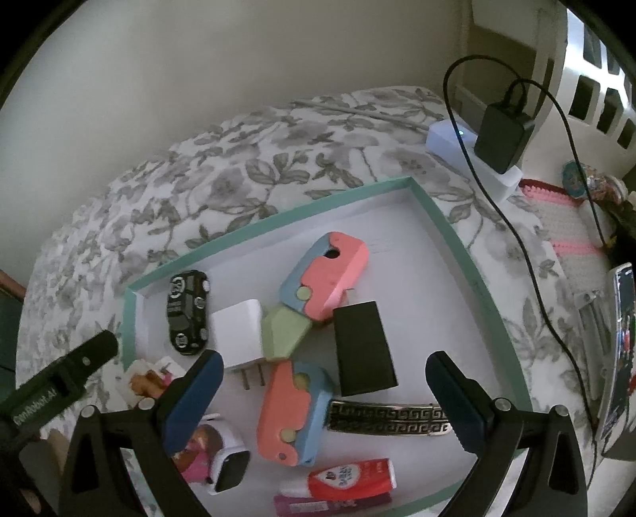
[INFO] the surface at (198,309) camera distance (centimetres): 18
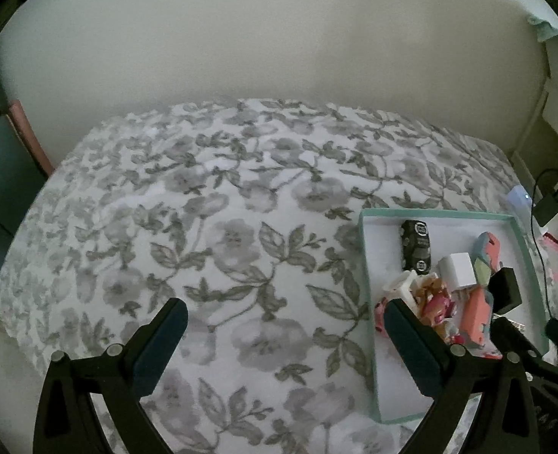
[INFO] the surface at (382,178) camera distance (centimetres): 32
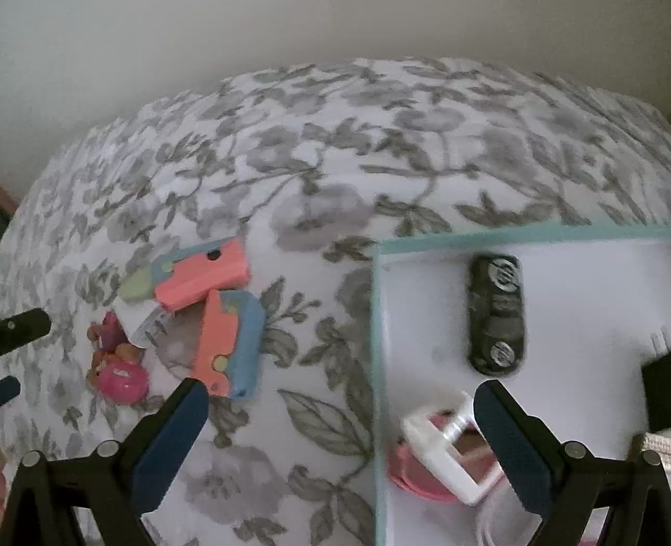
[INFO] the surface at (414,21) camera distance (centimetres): 33
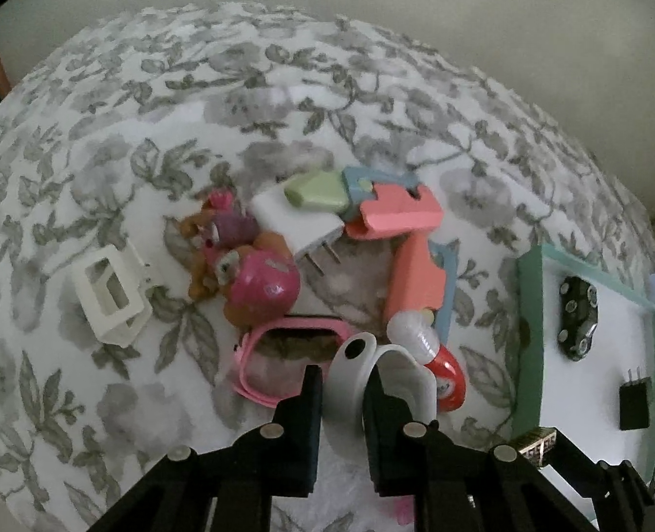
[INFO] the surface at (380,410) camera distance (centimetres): 9
